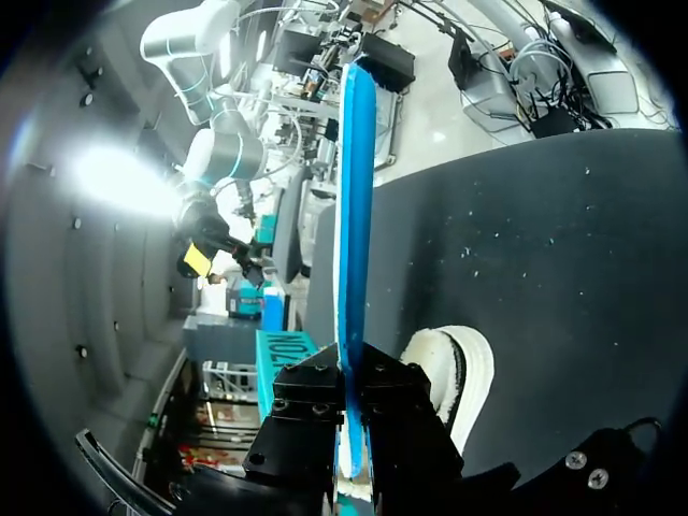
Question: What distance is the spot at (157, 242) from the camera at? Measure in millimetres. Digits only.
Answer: 2994

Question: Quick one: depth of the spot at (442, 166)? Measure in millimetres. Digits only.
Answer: 236

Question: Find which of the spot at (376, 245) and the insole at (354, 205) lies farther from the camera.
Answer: spot at (376, 245)

